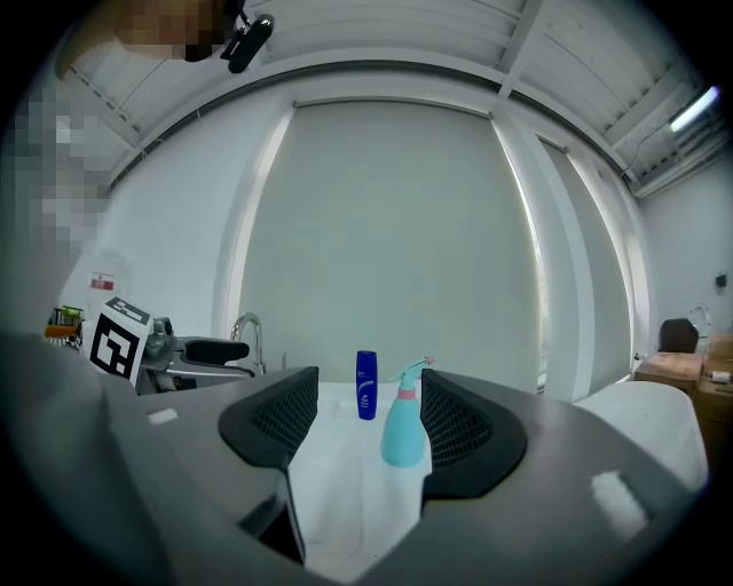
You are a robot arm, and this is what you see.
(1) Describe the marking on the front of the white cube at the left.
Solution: black-and-white square fiducial pattern
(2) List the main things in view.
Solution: A blue bottle, a teal spray bottle, a faucet, a white cube with a black marker, cardboard boxes, window blinds and the dark gripper jaws are in view.
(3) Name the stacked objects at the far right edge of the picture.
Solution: brown cardboard boxes
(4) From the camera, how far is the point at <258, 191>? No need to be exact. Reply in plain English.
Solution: 0.72 m.
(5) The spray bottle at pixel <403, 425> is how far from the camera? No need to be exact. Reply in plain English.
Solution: That's 0.24 m.
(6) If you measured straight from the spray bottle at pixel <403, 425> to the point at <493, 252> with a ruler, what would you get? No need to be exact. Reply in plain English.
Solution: I'd say 0.81 m.
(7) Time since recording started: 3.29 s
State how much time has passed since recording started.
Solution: 3.29 s have passed since recording started.
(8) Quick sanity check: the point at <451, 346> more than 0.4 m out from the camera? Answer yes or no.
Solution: Yes.
